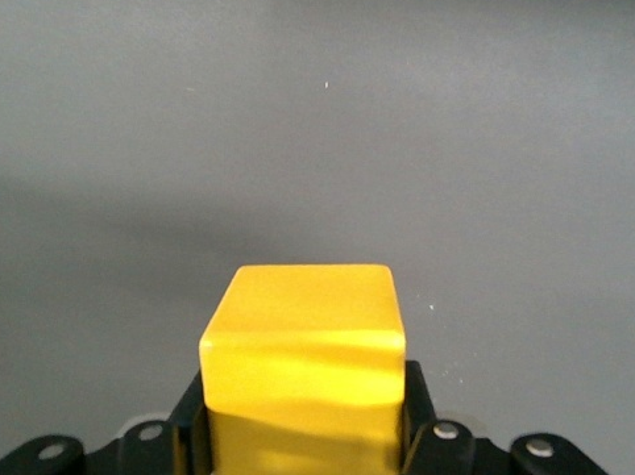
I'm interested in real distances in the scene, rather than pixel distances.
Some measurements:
Measured point to point, the spot at column 416, row 271 and the spot at column 308, row 15 are 10.2 in apart.
The direct distance between the spot at column 245, row 391 and the spot at column 318, row 176 works out to 14.1 in.
The spot at column 308, row 15 has a depth from the camera of 17.4 in.
The distance from the spot at column 496, row 416 to the spot at column 551, row 437 is 18.1 in.
